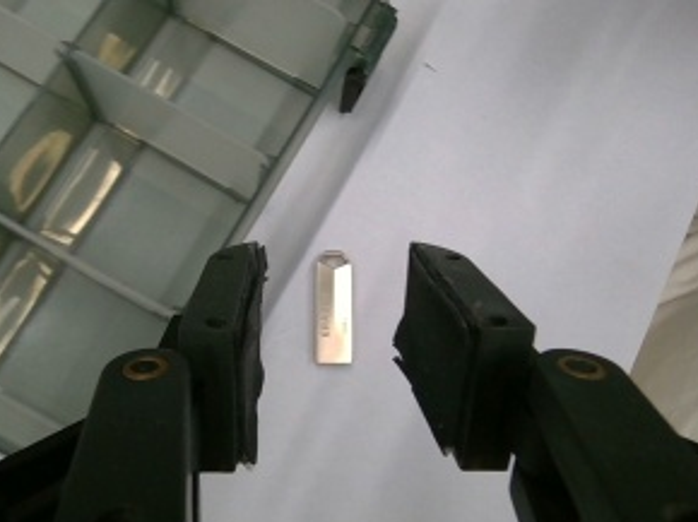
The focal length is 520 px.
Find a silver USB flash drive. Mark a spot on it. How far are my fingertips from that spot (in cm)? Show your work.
Where the fingertips would meet: pixel (347, 298), depth ≈ 11.2 cm
Silver USB flash drive: pixel (333, 289), depth ≈ 18.3 cm
Ahead = object depth − fingertip depth = 18.3 − 11.2 = 7.1 cm
Right of the fingertips ≈ 0.1 cm
Down from the fingertips ≈ -0.2 cm
Straight-line distance = √(ahead² + right² + down²) = √(7.1² + 0.1² + (-0.2)²) = 7.1 cm
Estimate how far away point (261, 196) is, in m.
0.145
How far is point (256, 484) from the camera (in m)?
0.172
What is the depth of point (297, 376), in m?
0.178
